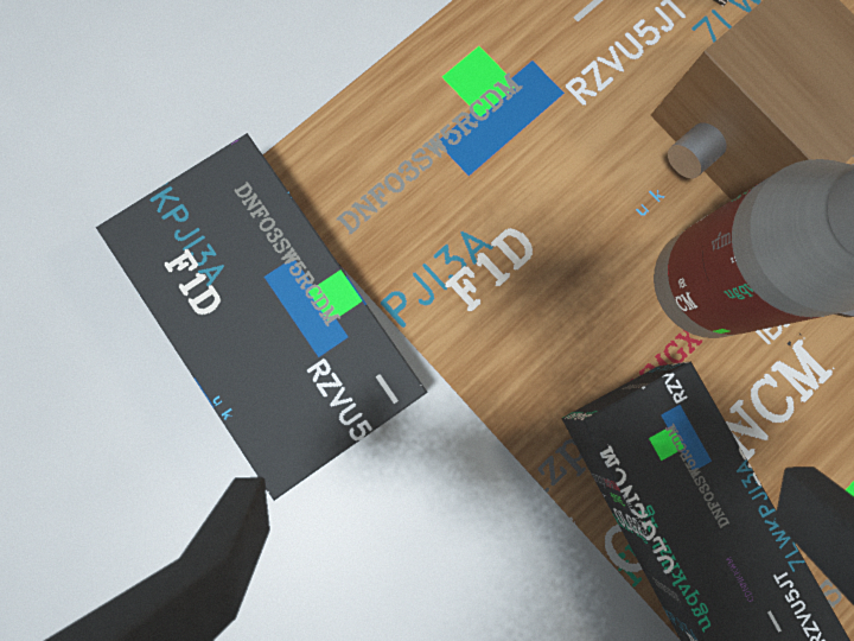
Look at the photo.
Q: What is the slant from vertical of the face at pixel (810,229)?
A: roughly 31 deg
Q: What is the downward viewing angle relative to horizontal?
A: roughly 82 deg
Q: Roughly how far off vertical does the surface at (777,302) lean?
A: roughly 0 deg
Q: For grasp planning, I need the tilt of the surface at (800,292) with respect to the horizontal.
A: roughly 59 deg
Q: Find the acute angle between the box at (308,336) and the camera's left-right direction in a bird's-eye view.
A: roughly 55 deg
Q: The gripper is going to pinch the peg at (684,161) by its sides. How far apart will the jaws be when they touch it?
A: roughly 0.018 m
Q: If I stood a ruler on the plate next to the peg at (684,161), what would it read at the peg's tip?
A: roughly 0.016 m
